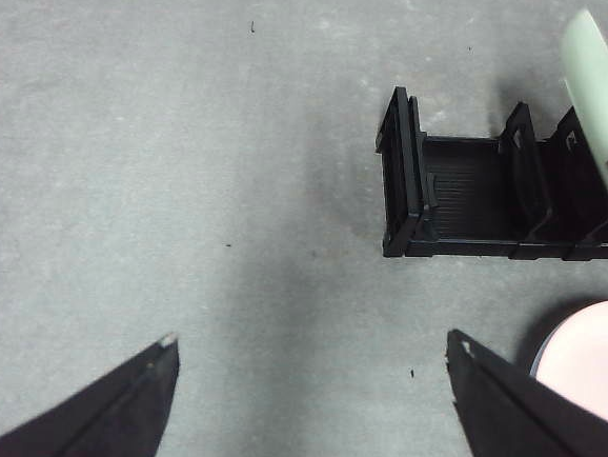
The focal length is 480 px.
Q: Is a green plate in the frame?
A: Yes
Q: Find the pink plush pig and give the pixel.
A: I don't see a pink plush pig.
